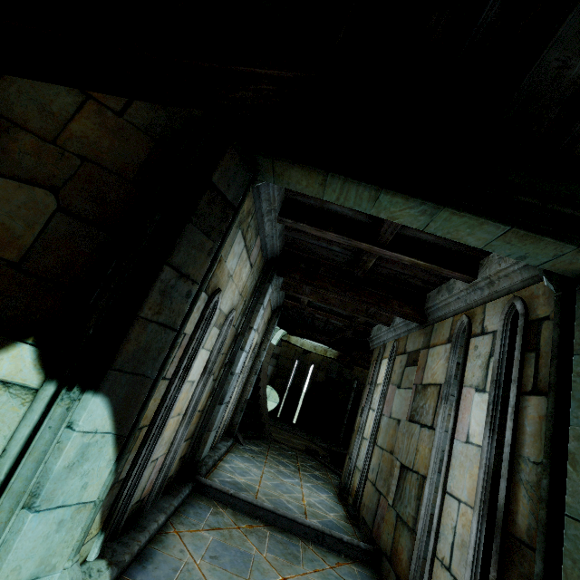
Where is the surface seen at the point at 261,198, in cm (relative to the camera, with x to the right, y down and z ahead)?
(-35, -113, 360)

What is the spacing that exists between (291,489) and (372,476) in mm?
1797

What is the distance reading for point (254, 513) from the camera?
4.46 m

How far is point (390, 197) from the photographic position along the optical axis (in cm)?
234

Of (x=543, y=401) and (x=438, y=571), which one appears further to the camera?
(x=438, y=571)

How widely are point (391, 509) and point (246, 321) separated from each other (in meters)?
3.73

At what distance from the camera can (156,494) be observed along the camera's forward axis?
359 centimetres

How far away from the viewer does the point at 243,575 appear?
122 inches

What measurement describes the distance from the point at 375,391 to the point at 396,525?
3.17 m

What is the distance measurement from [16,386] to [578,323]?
3945 mm

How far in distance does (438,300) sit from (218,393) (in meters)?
4.01

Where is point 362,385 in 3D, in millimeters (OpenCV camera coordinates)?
(3913, 5128, 15555)

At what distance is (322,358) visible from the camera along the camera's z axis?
17.2 metres

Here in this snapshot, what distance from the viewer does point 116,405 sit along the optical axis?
181cm

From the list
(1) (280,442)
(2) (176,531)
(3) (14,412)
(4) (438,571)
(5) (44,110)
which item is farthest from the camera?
(1) (280,442)

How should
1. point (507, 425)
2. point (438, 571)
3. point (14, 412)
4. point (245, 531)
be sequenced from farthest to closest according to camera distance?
point (245, 531)
point (438, 571)
point (507, 425)
point (14, 412)

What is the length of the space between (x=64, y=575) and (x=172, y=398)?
1390mm

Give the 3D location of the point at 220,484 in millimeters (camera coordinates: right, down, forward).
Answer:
(-1224, 3433, 5121)

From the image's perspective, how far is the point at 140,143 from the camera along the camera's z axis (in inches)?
83.6

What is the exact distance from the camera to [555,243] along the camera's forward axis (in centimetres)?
219

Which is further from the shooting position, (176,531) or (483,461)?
(176,531)

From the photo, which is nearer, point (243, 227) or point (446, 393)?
point (243, 227)

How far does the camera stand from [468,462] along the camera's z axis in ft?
10.4
